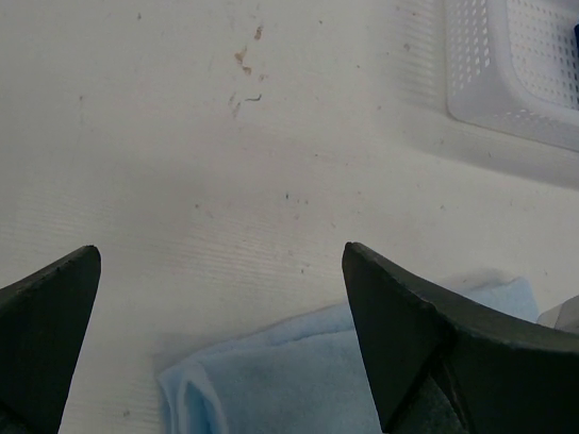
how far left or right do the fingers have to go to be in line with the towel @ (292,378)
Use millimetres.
To line the gripper up with the towel @ (292,378), it needs to move 44 mm to the right.
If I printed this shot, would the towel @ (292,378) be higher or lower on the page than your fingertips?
The towel @ (292,378) is lower in the shot.
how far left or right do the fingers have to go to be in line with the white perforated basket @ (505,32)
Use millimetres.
To line the gripper up with the white perforated basket @ (505,32), it needs to move 215 mm to the right.
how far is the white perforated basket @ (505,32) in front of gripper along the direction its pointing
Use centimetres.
Measured along the approach axis, the fingertips are short of the white perforated basket @ (505,32) by 22.2 cm.
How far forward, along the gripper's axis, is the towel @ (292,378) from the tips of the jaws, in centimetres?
The approach-axis offset between the TCP and the towel @ (292,378) is 1.7 cm.
